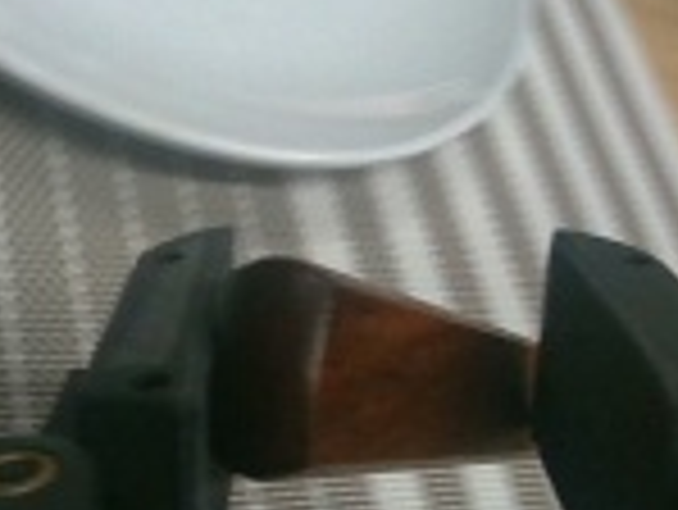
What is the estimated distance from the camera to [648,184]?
0.286 metres

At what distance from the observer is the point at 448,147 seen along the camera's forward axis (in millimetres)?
246

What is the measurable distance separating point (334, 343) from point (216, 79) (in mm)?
122

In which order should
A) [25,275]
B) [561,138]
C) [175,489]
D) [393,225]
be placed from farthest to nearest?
1. [561,138]
2. [393,225]
3. [25,275]
4. [175,489]

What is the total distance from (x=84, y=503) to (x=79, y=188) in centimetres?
12.4

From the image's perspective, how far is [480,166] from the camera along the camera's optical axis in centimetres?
24.9

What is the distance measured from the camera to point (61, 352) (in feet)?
0.536

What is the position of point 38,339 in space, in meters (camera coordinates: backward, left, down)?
(-0.163, 0.050, 0.014)

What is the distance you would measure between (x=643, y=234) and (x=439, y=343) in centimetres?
18.3

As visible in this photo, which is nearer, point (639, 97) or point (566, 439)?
point (566, 439)

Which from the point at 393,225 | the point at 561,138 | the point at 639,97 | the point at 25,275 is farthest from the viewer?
the point at 639,97

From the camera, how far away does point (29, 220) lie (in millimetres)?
173

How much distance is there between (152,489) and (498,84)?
0.180 meters

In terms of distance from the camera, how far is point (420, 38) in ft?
0.809

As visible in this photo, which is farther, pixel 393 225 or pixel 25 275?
pixel 393 225

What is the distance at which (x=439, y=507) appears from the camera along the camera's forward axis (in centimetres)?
18.9

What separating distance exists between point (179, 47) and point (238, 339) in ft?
0.419

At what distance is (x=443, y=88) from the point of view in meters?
0.233

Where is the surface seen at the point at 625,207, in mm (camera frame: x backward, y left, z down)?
(-274, -78, -13)

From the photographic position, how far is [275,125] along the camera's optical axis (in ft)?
0.653

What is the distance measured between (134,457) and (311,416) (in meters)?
0.024

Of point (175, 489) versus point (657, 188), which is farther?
point (657, 188)

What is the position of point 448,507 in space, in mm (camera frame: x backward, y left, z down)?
(-191, -21, 49)
